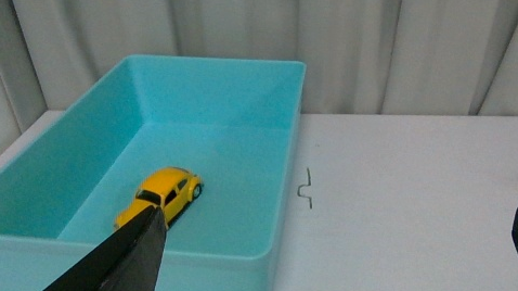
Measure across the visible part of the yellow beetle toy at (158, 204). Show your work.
Physical size ≈ 4.7 cm
Edge pixels: (140, 185), (173, 219)
Size in the image = √((173 - 140)² + (219 - 185)²) = 47 px
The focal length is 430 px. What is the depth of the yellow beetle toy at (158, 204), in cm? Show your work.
Distance from the camera = focal length × physical size / size in the image = 430 × 4.7 / 47 = 43.0 cm
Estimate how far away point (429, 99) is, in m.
0.563
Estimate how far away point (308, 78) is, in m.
0.548
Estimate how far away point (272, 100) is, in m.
0.546
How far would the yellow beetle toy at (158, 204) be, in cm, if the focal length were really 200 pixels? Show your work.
Distance from the camera = focal length × physical size / size in the image = 200 × 4.7 / 47 = 20.0 cm
